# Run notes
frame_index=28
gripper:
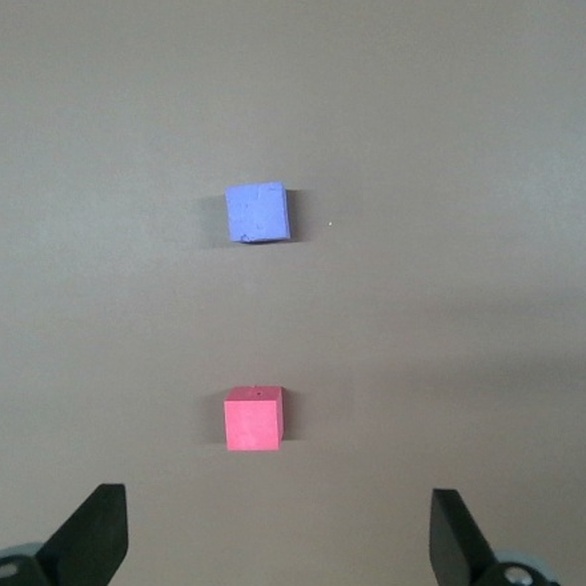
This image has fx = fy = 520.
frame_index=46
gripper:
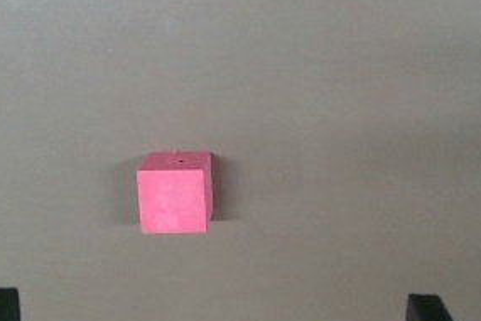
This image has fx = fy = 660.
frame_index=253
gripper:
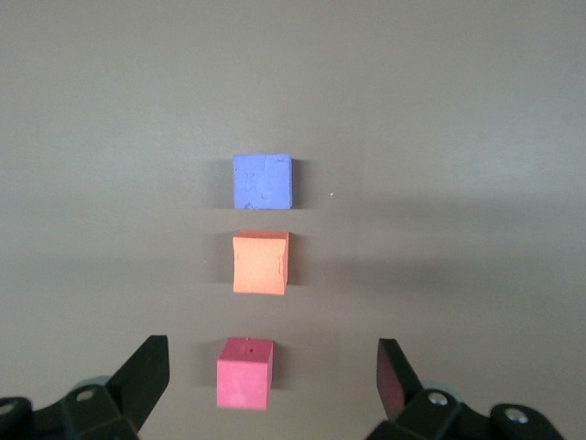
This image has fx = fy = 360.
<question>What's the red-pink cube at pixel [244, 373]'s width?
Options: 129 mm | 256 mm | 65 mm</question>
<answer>65 mm</answer>
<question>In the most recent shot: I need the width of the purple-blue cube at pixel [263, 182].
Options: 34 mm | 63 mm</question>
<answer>63 mm</answer>
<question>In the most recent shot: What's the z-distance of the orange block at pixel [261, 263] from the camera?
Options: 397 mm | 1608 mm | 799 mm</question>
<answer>397 mm</answer>
